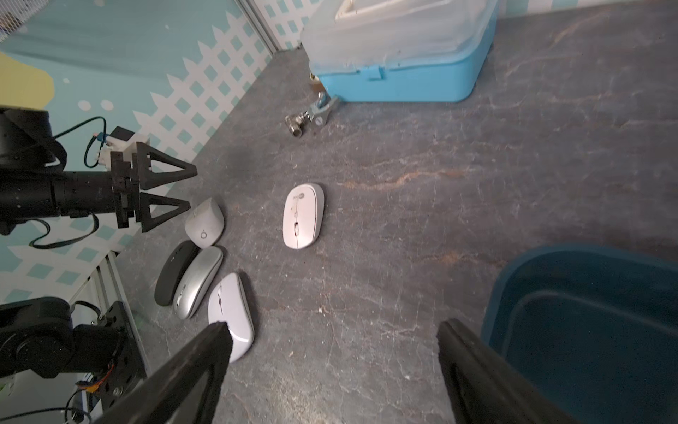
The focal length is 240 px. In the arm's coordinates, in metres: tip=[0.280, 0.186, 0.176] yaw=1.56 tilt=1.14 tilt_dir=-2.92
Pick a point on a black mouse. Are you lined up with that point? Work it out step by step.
Black mouse: pixel (184, 253)
Where the gripper would land if lowered vertically: (413, 367)
Offset right in the picture: about -0.367 m
Offset up in the picture: about 0.163 m
Picture right, in the arm's axes = (cos(yaw), sin(yaw)) = (cos(1.56), sin(1.56)) = (0.011, 1.000)
Picture up, in the arm's axes = (-sin(yaw), cos(yaw)) = (-1.000, 0.011)
Move = offset right * picture right + offset up * picture up = -0.367 * (0.011, 1.000) + 0.163 * (-1.000, 0.011) = (-0.167, -0.365) m
Target = tip + move = (0.280, 0.186) + (-0.167, -0.365) = (0.113, -0.179) m
Length of the move = sqrt((-0.167)^2 + (-0.365)^2) = 0.401 m
Lined up (within 0.02 m)? 0.401 >= 0.02, so no
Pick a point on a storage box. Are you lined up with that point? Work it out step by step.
Storage box: pixel (392, 50)
Where the gripper would land if lowered vertically: (413, 367)
Offset right in the picture: about 0.049 m, ignoring height (the point only appears left of the landing spot because of the viewpoint)
Offset up in the picture: about 0.325 m
Picture right, in the arm's axes = (cos(yaw), sin(yaw)) = (cos(1.56), sin(1.56)) = (0.011, 1.000)
Picture up, in the arm's axes = (-sin(yaw), cos(yaw)) = (-1.000, 0.011)
Move = offset right * picture right + offset up * picture up = 0.049 * (0.011, 1.000) + 0.325 * (-1.000, 0.011) = (-0.324, 0.053) m
Target = tip + move = (0.280, 0.186) + (-0.324, 0.053) = (-0.044, 0.239) m
Length of the move = sqrt((-0.324)^2 + 0.053^2) = 0.328 m
Lined up (within 0.02 m)? 0.328 >= 0.02, so no
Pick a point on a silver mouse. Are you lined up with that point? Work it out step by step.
Silver mouse: pixel (196, 280)
Where the gripper would land if lowered vertically: (413, 367)
Offset right in the picture: about -0.311 m
Offset up in the picture: about 0.111 m
Picture right, in the arm's axes = (cos(yaw), sin(yaw)) = (cos(1.56), sin(1.56)) = (0.011, 1.000)
Picture up, in the arm's axes = (-sin(yaw), cos(yaw)) = (-1.000, 0.011)
Move = offset right * picture right + offset up * picture up = -0.311 * (0.011, 1.000) + 0.111 * (-1.000, 0.011) = (-0.114, -0.310) m
Target = tip + move = (0.280, 0.186) + (-0.114, -0.310) = (0.166, -0.124) m
Length of the move = sqrt((-0.114)^2 + (-0.310)^2) = 0.330 m
Lined up (within 0.02 m)? 0.330 >= 0.02, so no
